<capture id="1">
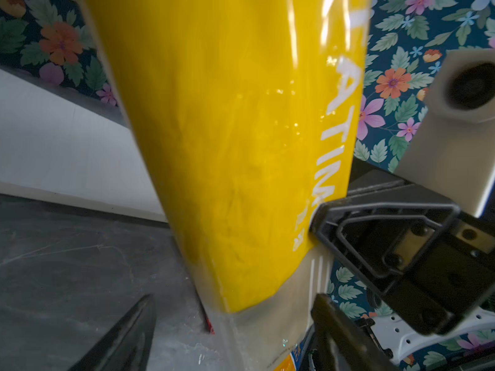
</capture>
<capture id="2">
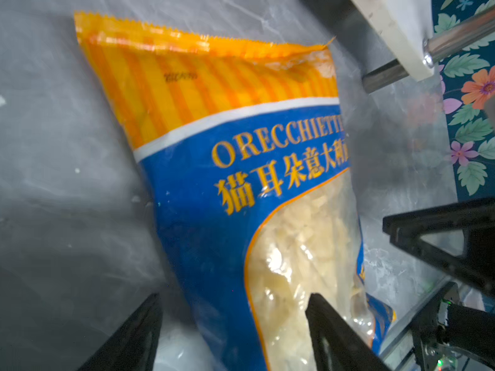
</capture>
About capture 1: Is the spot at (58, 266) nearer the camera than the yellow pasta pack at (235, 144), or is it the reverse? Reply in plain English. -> The yellow pasta pack at (235, 144).
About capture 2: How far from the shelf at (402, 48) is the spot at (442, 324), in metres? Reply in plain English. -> My estimate is 0.365 m.
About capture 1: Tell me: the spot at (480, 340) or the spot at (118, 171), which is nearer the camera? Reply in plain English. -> The spot at (118, 171).
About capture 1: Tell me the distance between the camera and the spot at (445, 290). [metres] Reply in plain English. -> About 0.119 m from the camera.
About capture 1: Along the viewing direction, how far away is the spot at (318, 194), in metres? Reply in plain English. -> It's about 0.091 m away.
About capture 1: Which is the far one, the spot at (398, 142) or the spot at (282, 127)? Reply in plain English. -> It would be the spot at (398, 142).
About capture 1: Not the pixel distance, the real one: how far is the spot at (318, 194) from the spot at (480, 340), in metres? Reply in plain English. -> Looks like 0.804 m.
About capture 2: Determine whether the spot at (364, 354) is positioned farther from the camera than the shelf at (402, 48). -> no
